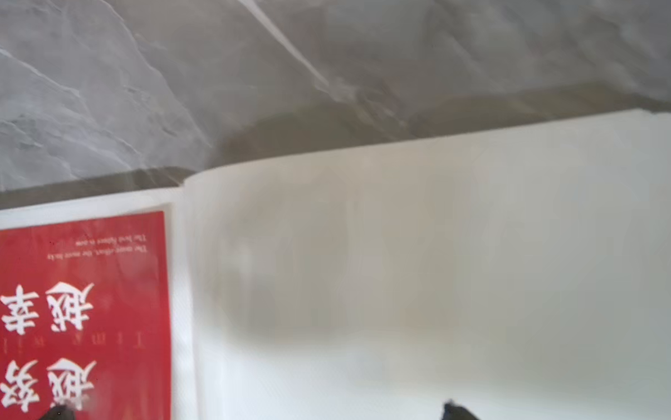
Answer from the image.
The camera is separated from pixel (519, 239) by 6.3 inches.
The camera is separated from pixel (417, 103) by 6.5 inches.
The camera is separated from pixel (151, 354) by 5.6 inches.
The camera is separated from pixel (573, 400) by 6.0 inches.
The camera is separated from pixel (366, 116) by 6.5 inches.
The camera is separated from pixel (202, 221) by 6.1 inches.
